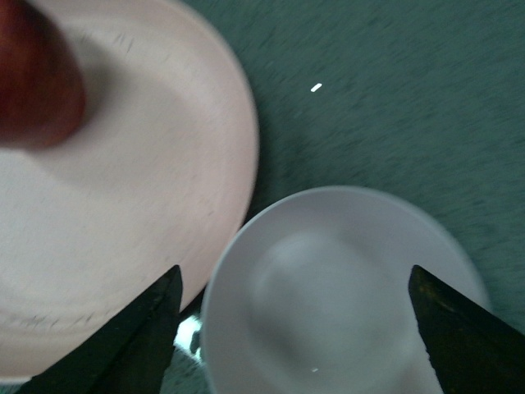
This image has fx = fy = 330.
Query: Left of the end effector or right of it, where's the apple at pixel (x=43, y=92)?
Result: Going by the photo, left.
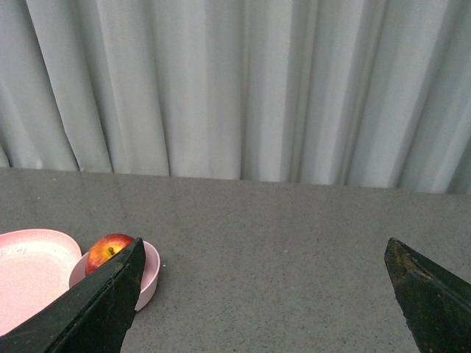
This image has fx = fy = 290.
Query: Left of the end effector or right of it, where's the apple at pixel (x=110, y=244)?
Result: Going by the photo, left.
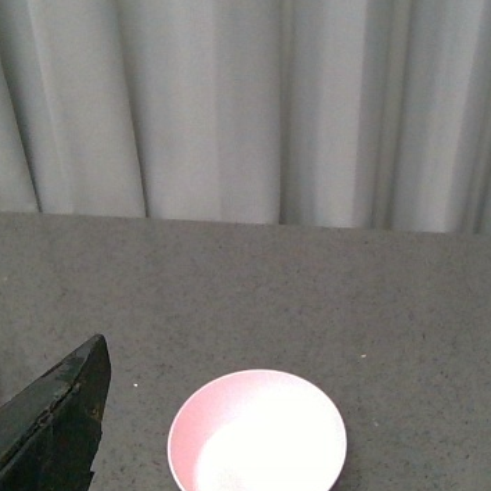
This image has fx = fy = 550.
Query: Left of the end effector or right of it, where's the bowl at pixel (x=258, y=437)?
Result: Going by the photo, left.
